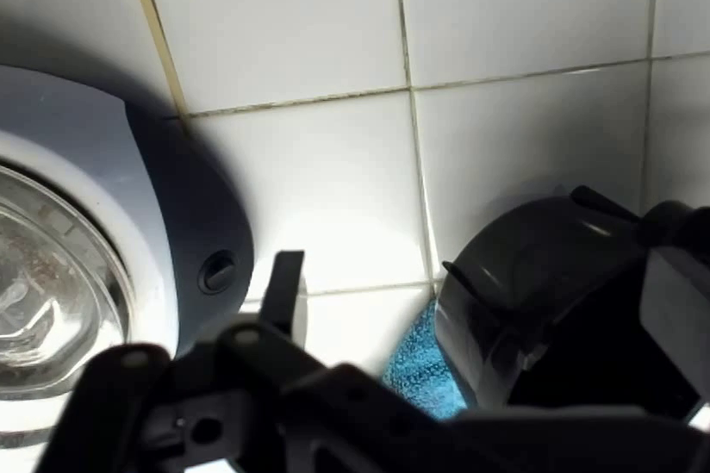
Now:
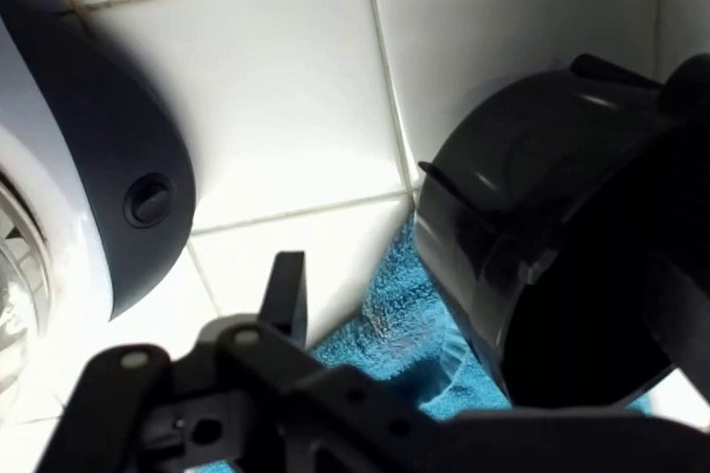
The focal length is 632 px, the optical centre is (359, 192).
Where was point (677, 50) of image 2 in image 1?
[659, 188]
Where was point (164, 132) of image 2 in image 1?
[236, 217]
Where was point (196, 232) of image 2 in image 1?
[249, 300]
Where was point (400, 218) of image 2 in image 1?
[421, 304]
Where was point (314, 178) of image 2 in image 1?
[352, 264]
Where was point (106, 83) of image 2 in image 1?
[198, 176]
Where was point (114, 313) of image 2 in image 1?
hidden
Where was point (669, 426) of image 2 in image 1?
on the gripper
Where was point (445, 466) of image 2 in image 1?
on the gripper
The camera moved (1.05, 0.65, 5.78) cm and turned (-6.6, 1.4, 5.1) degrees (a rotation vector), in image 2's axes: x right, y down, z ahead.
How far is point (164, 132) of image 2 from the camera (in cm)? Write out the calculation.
Match in image 1: (236, 217)
Lens distortion: small
Without the rotation = (236, 217) rotated by (6.6, -1.4, -5.1) degrees = (219, 156)
Disparity in x = 219 - 164 = 55 px
Pixels from centre = 219 - 359 = -140 px
Depth = (focal length · move right - pixels from centre · move ahead) / disparity = (632 · 1.05 - (-140) · 5.78) / 55 = (663.6 - (-809.2)) / 55 = 1472.8 / 55 = 26.8 cm
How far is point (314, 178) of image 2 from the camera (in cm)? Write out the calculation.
Match in image 1: (352, 264)
Lens distortion: small
Without the rotation = (352, 264) rotated by (6.6, -1.4, -5.1) degrees = (340, 192)
Disparity in x = 340 - 314 = 26 px
Pixels from centre = 340 - 359 = -19 px
Depth = (focal length · move right - pixels from centre · move ahead) / disparity = (632 · 1.05 - (-19) · 5.78) / 26 = (663.6 - (-109.82)) / 26 = 773.42 / 26 = 29.7 cm
